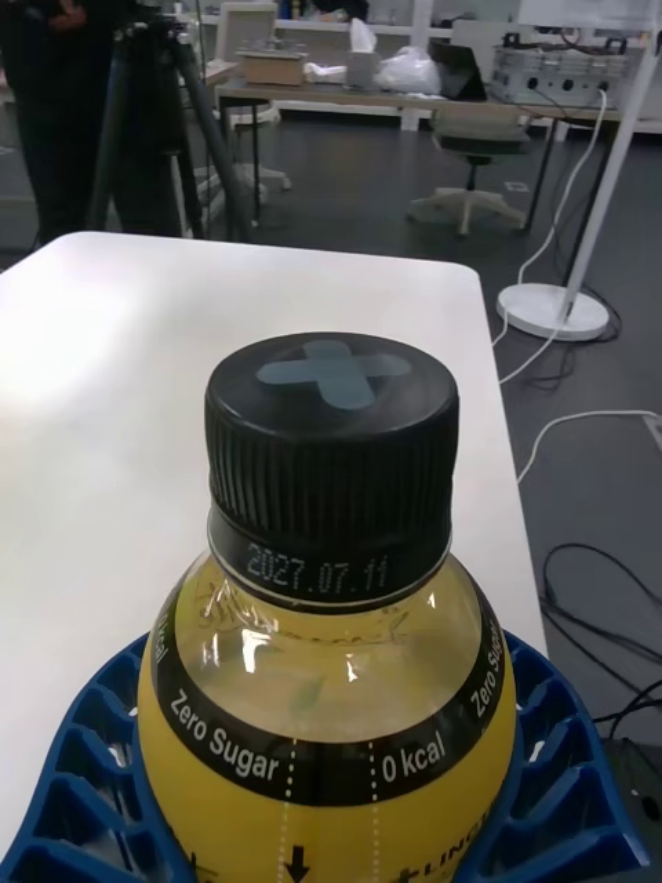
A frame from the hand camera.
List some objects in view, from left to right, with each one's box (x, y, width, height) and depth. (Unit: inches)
- black tripod: [87, 3, 165, 238], 44.2 in
- office chair: [215, 0, 77, 201], 112.8 in
- wooden desk: [217, 76, 404, 208], 85.3 in
- tissue box: [346, 51, 33, 37], 88.8 in
- white plastic bag: [375, 47, 66, 50], 86.7 in
- office chair: [408, 103, 120, 133], 106.9 in
- black laptop: [428, 39, 59, 63], 85.7 in
- silver electronic equipment: [490, 34, 140, 75], 83.0 in
- white pole stand: [496, 34, 162, 308], 87.5 in

